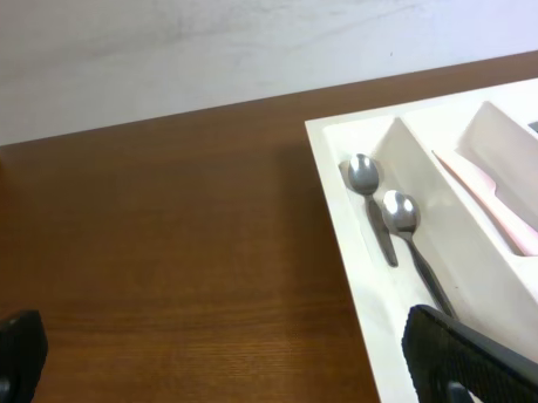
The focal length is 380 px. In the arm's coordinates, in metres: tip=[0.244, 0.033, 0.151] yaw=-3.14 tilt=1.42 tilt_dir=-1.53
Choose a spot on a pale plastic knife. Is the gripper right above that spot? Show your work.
Pale plastic knife: at (526, 238)
Spot straight below the gripper: below the image
Error right in the image ≈ 0.196 m
Error up in the image ≈ 0.156 m
Image right, in the arm's axes = (cos(yaw), sin(yaw)) = (cos(-3.14), sin(-3.14)) = (-1.000, -0.002)
Image up, in the arm's axes = (-sin(yaw), cos(yaw)) = (0.002, -1.000)
Move = error right * image right + error up * image up = 0.196 * (-1.000, -0.002) + 0.156 * (0.002, -1.000) = (-0.196, -0.156) m
Goal = tip + move = (0.244, 0.033) + (-0.196, -0.156) = (0.048, -0.123) m
Distance to move = sqrt((-0.196)^2 + (-0.156)^2) = 0.251 m
Lined up (within 0.02 m)? 0.251 >= 0.02, so no
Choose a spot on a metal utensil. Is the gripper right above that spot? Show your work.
Metal utensil: at (362, 169)
Spot straight below the gripper: below the image
Error right in the image ≈ 0.103 m
Error up in the image ≈ 0.261 m
Image right, in the arm's axes = (cos(yaw), sin(yaw)) = (cos(-3.14), sin(-3.14)) = (-1.000, -0.002)
Image up, in the arm's axes = (-sin(yaw), cos(yaw)) = (0.002, -1.000)
Move = error right * image right + error up * image up = 0.103 * (-1.000, -0.002) + 0.261 * (0.002, -1.000) = (-0.102, -0.261) m
Goal = tip + move = (0.244, 0.033) + (-0.102, -0.261) = (0.142, -0.228) m
Distance to move = sqrt((-0.102)^2 + (-0.261)^2) = 0.280 m
Lined up (within 0.02 m)? 0.280 >= 0.02, so no
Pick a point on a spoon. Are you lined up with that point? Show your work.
Spoon: at (399, 205)
Spot straight below the gripper: below the image
Error right in the image ≈ 0.120 m
Error up in the image ≈ 0.208 m
Image right, in the arm's axes = (cos(yaw), sin(yaw)) = (cos(-3.14), sin(-3.14)) = (-1.000, -0.002)
Image up, in the arm's axes = (-sin(yaw), cos(yaw)) = (0.002, -1.000)
Move = error right * image right + error up * image up = 0.120 * (-1.000, -0.002) + 0.208 * (0.002, -1.000) = (-0.120, -0.208) m
Goal = tip + move = (0.244, 0.033) + (-0.120, -0.208) = (0.124, -0.175) m
Distance to move = sqrt((-0.120)^2 + (-0.208)^2) = 0.240 m
Lined up (within 0.02 m)? 0.240 >= 0.02, so no
